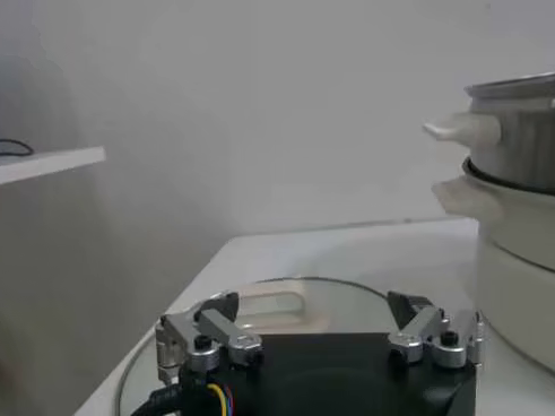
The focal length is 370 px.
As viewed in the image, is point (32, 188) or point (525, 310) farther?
point (32, 188)

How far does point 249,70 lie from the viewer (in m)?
0.619

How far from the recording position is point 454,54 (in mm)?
552

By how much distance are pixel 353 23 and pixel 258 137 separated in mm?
236

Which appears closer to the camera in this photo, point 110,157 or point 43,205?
point 110,157

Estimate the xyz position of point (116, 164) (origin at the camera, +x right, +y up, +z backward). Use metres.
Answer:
(-0.303, 0.082, -0.718)

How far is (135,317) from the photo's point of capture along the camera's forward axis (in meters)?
0.824

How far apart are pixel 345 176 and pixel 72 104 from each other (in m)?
0.515

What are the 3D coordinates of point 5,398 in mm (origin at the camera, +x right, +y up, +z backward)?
(-708, -496, -989)

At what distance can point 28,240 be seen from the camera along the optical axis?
81.3 cm

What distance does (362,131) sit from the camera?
2.013 ft

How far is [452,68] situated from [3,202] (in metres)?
0.896

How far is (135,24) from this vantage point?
632 mm

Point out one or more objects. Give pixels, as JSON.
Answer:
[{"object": "glass lid", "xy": [269, 300]}]

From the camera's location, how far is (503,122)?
26.5cm

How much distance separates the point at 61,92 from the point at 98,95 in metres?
0.074

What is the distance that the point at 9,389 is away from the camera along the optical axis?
97.5cm

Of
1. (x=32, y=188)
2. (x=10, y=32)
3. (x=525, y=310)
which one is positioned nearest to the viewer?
(x=525, y=310)
